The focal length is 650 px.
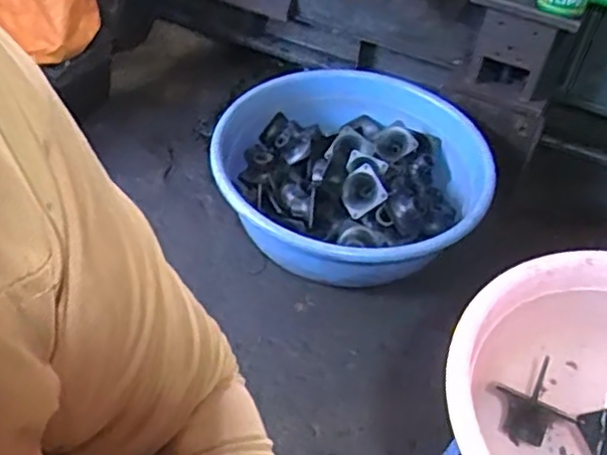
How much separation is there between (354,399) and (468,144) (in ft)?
2.367

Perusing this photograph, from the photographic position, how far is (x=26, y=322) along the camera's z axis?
0.560ft

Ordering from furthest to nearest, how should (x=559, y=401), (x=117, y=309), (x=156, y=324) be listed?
1. (x=559, y=401)
2. (x=156, y=324)
3. (x=117, y=309)

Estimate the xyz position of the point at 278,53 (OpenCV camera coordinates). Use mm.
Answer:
(-86, -591, 2236)

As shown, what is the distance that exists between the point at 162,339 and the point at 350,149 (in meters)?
1.404

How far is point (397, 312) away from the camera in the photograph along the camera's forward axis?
4.749 feet

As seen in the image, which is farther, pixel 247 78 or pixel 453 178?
pixel 247 78

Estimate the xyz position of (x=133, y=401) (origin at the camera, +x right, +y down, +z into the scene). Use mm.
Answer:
(-65, 66, 247)

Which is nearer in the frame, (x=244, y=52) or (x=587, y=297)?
(x=587, y=297)

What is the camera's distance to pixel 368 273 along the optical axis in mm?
1402

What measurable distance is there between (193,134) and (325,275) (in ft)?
2.647

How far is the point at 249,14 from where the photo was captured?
2.133m

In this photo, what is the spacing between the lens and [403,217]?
1.474m

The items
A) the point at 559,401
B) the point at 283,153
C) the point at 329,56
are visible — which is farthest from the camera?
the point at 329,56

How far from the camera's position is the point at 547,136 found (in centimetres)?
197.0

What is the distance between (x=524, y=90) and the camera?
1.685 m

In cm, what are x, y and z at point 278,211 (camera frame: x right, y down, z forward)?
(-5.6, -3.5, 145.5)

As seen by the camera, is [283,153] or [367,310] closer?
[367,310]

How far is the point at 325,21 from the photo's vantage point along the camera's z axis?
80.95 inches

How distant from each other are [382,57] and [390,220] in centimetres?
79.5

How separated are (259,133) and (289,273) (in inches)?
20.67

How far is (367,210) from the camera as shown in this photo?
149.7 centimetres

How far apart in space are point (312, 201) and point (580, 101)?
893 millimetres
